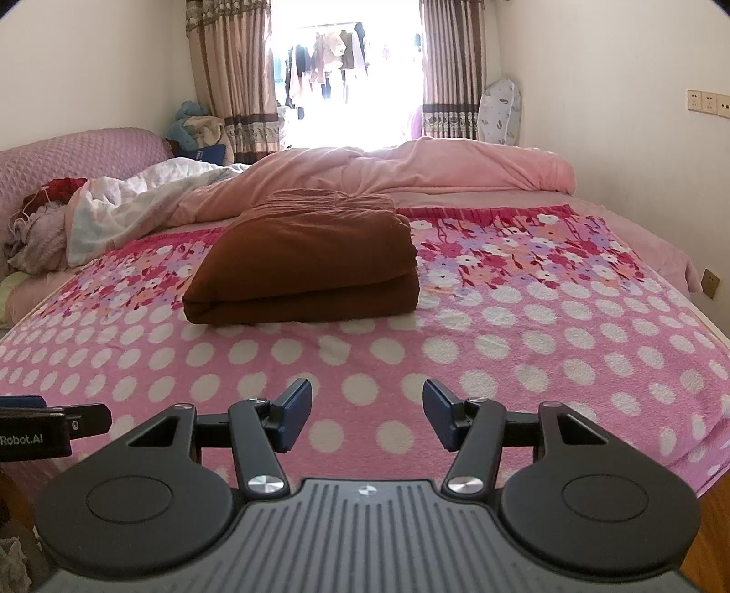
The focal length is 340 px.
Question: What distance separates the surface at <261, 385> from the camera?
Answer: 317 mm

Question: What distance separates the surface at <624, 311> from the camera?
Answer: 370 mm

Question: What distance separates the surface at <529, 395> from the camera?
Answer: 280 mm

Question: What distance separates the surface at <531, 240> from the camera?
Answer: 593 mm

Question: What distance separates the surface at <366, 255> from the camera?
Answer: 369 mm

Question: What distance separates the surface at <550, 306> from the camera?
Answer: 398 mm

